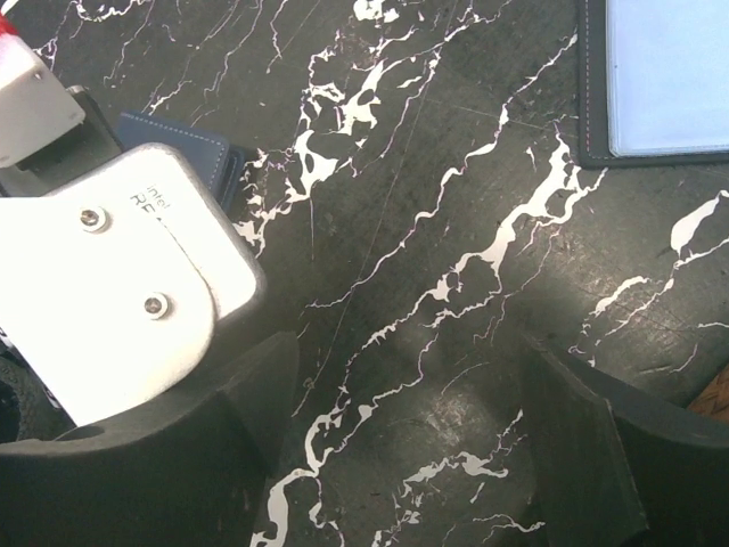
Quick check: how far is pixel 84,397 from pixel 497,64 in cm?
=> 20.8cm.
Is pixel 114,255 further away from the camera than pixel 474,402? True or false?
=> False.
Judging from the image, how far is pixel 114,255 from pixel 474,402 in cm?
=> 16.9cm.
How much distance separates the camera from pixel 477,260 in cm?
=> 22.3cm.
